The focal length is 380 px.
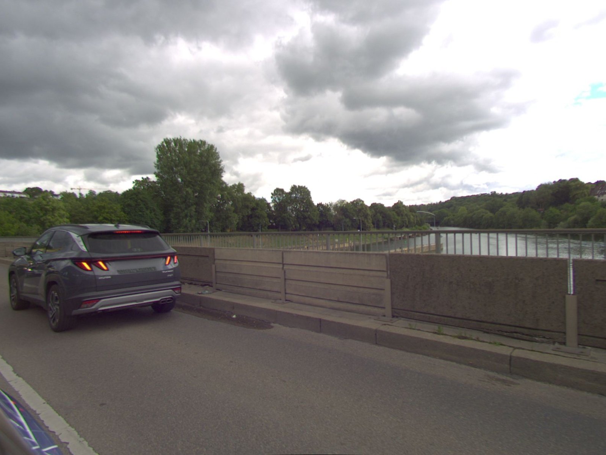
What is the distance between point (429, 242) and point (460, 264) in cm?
191

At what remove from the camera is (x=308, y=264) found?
244 inches

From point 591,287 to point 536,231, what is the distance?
183 centimetres

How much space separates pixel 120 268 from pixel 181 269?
82cm

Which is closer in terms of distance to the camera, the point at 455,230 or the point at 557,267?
the point at 557,267

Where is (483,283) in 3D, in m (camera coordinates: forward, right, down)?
(4.20, 2.05, 0.62)

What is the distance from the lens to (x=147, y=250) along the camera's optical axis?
17.6ft

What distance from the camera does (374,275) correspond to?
5.28 m

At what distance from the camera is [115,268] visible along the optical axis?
16.5 feet

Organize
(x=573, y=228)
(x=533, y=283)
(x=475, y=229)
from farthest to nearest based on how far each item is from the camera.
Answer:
(x=475, y=229) > (x=573, y=228) > (x=533, y=283)

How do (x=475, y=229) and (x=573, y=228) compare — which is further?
(x=475, y=229)

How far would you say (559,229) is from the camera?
505 cm

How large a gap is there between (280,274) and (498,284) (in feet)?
11.6

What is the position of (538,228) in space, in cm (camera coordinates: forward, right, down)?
(516, 330, 1)

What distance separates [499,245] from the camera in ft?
18.1

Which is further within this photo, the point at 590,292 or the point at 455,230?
the point at 455,230

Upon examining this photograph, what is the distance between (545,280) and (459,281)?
35.7 inches

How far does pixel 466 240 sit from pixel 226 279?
4.58 m

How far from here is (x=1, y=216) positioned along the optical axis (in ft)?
265

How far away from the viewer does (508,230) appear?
17.9 ft

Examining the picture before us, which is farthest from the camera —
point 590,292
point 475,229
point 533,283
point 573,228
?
point 475,229

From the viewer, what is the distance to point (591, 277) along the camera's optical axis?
11.7 feet

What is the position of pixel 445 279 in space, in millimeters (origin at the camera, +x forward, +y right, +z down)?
(4585, 1749, 617)
